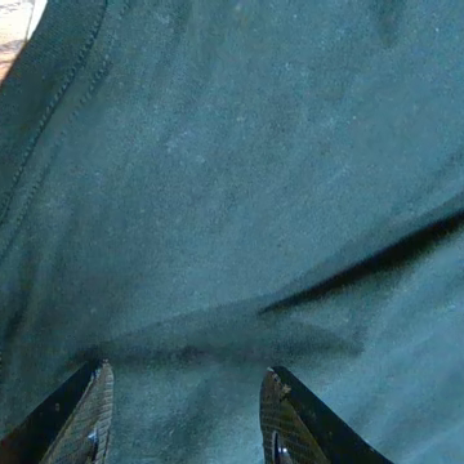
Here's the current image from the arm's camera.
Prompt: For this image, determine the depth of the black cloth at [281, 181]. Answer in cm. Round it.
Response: About 19 cm.

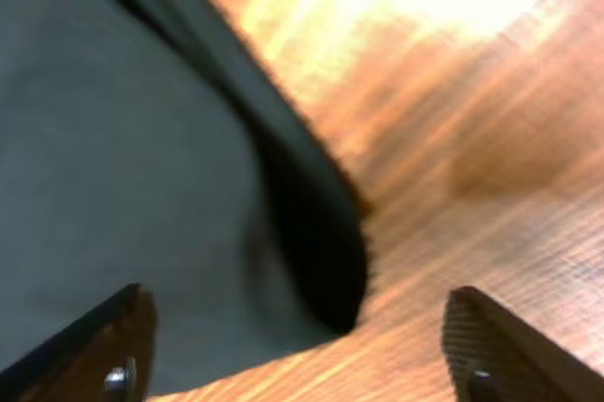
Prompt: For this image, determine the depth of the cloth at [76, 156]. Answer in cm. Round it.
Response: About 17 cm.

